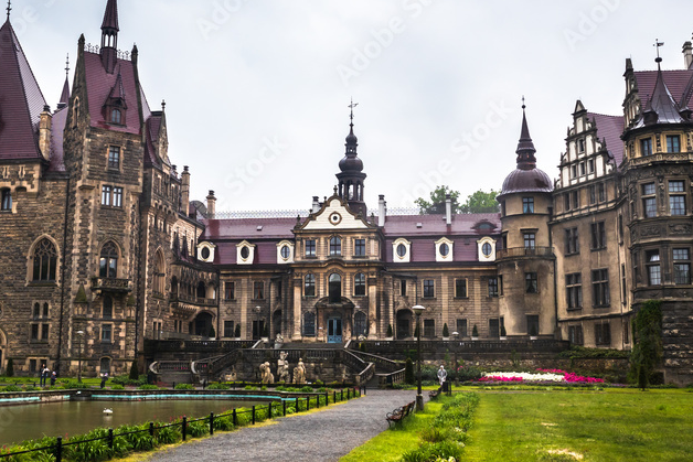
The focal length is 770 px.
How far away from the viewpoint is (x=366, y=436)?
21.1m

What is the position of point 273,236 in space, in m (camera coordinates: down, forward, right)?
(0.50, 72.49, -6.90)

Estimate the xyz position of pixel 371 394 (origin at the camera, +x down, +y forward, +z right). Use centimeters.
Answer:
(830, 3990, 124)

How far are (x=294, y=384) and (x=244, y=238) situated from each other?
1128 inches

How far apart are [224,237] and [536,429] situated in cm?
5451

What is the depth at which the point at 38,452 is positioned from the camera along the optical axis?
15.4 meters

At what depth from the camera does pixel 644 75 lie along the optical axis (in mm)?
49647

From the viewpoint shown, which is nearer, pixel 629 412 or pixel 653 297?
pixel 629 412

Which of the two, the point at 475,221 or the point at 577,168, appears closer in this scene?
the point at 577,168

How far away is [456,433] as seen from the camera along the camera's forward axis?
18340 mm

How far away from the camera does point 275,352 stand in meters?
50.1

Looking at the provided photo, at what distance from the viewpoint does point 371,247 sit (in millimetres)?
64114

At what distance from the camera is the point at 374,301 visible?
63.1m

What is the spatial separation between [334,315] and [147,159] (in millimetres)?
19644

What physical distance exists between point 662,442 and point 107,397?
1122 inches

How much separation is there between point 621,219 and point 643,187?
21.6 ft

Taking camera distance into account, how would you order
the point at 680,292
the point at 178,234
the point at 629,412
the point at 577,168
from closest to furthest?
the point at 629,412, the point at 680,292, the point at 577,168, the point at 178,234

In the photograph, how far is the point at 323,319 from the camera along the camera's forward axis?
209ft

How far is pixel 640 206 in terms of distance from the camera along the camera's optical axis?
43.6m

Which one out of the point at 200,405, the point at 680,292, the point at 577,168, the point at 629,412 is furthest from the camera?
the point at 577,168

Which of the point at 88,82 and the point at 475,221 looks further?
the point at 475,221

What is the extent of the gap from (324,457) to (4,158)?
4796cm

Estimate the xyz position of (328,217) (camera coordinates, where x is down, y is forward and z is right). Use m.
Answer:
(-1.13, 65.18, -1.56)
